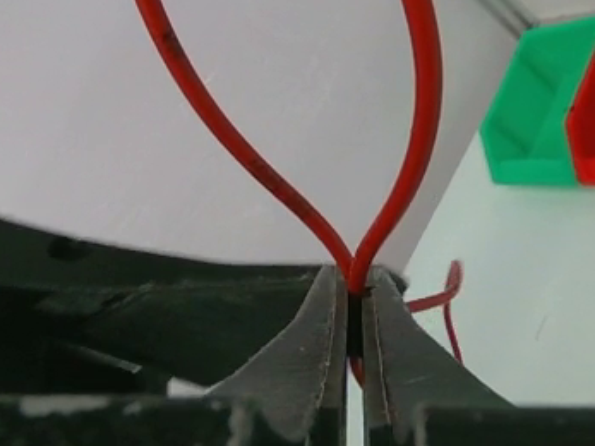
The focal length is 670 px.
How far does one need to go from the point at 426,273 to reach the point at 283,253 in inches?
6.92

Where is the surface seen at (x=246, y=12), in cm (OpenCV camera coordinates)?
(-5.7, -23.8, 76.3)

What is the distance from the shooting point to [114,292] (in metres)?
0.161

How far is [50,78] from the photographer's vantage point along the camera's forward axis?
68.4cm

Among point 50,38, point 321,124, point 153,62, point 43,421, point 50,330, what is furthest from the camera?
point 321,124

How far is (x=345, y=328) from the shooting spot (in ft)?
0.358

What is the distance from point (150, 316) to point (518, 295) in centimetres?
57.6

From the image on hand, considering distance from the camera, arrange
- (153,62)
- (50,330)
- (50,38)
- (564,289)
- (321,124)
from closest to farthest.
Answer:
(50,330) < (564,289) < (50,38) < (153,62) < (321,124)

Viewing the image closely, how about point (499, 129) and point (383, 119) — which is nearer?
point (499, 129)

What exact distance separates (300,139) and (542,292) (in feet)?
1.104

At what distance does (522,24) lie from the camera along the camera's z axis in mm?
920

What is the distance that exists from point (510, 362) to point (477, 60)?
460 millimetres

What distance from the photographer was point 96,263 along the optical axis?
16.6 cm

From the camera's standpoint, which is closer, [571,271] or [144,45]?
[571,271]

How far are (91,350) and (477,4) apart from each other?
85.6 centimetres

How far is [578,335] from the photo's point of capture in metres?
0.596

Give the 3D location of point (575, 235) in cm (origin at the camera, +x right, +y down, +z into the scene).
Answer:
(28.2, 1.3, 65.6)

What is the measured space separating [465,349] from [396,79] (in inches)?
14.32

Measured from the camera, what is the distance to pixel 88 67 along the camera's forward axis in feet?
2.289

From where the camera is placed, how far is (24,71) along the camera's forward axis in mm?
672

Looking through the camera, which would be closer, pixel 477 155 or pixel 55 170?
pixel 55 170

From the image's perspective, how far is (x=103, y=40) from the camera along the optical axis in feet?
2.299

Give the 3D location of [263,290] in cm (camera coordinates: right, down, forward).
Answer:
(-0.8, 1.6, 16.0)
